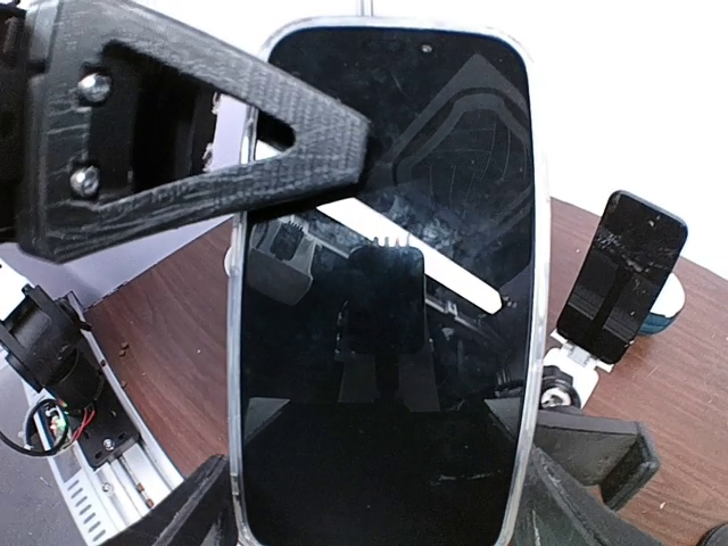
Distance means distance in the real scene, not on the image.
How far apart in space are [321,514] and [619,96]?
0.692 metres

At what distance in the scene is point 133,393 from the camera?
366 mm

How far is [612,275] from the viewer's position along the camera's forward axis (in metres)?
0.271

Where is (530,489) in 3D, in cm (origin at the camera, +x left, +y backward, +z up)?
(-3.7, -7.3, -5.0)

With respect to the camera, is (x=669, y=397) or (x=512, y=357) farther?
(x=669, y=397)

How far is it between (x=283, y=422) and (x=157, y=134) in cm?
8.0

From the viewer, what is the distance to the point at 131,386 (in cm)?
37.3

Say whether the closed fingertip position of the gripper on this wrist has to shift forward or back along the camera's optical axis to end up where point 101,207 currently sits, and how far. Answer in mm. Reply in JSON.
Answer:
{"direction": "back", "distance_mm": 17}

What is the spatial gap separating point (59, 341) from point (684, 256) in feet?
2.985

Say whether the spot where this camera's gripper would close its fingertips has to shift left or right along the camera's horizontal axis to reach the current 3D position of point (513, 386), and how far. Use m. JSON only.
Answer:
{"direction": "right", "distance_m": 0.031}

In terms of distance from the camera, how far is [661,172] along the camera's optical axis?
0.511 m

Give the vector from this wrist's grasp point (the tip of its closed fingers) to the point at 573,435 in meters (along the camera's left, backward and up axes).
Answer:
(-0.071, -0.024, -0.004)

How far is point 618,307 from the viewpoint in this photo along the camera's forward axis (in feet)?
0.901

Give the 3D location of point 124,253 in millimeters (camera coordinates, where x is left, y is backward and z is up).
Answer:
(392, -531, 28)

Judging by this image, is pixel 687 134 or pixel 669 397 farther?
pixel 687 134

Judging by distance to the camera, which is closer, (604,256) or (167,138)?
(167,138)

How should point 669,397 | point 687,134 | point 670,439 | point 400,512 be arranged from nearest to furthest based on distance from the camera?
1. point 400,512
2. point 670,439
3. point 669,397
4. point 687,134

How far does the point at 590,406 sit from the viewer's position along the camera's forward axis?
1.124 ft

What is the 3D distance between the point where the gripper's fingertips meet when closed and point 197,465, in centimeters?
30.3

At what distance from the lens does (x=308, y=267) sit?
85mm

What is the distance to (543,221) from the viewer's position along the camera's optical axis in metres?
0.083

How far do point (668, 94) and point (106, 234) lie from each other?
0.704m

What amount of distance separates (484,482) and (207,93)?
0.121 meters

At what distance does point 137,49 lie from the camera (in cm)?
6.5

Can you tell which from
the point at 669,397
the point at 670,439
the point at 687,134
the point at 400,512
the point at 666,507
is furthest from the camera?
the point at 687,134

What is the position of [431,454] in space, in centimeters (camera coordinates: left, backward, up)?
(-1.4, -8.2, -4.2)

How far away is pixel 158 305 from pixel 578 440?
0.505 metres
